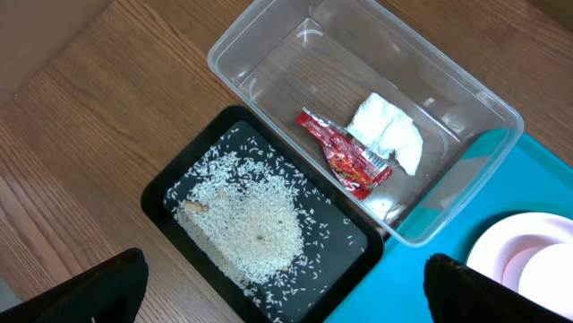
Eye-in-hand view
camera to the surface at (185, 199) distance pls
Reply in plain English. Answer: The surface at (185, 199) appears at a camera distance of 408 millimeters.
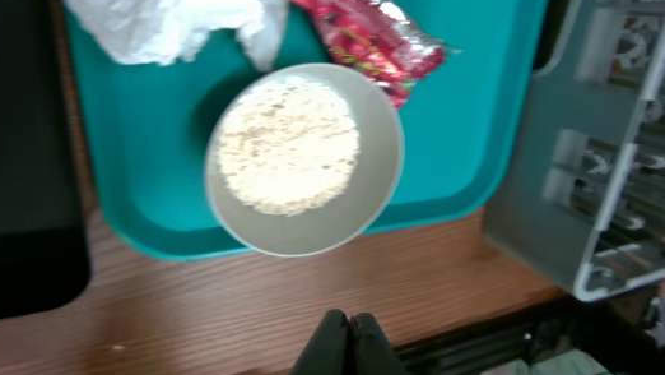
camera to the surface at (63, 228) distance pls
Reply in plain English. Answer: The surface at (63, 228) appears at a camera distance of 249 millimeters.
